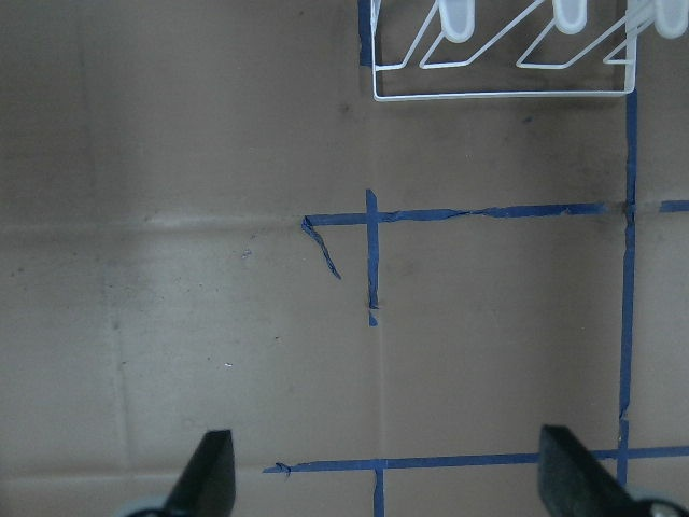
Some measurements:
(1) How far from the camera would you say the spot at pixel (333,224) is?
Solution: 46.4 cm from the camera.
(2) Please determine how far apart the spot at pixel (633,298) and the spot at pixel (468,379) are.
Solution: Estimated: 17.3 cm.
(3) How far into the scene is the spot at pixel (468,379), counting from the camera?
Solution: 48.2 cm or so.
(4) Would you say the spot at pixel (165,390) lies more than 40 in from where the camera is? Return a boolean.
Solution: False
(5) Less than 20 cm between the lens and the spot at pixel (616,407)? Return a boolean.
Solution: False
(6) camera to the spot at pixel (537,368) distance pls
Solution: Close to 48.1 cm.
